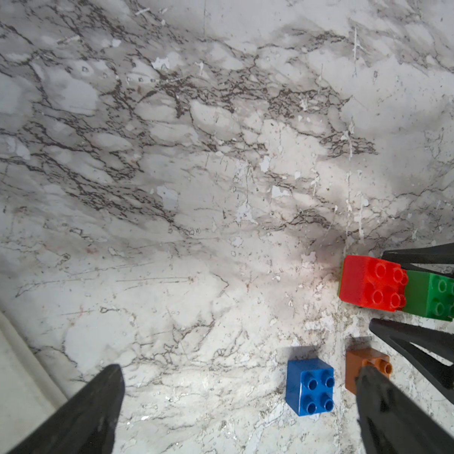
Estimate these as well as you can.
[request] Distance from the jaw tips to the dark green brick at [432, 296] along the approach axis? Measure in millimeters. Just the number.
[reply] 82
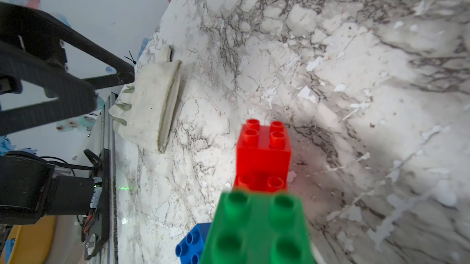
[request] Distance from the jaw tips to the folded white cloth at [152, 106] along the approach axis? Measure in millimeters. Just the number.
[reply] 230
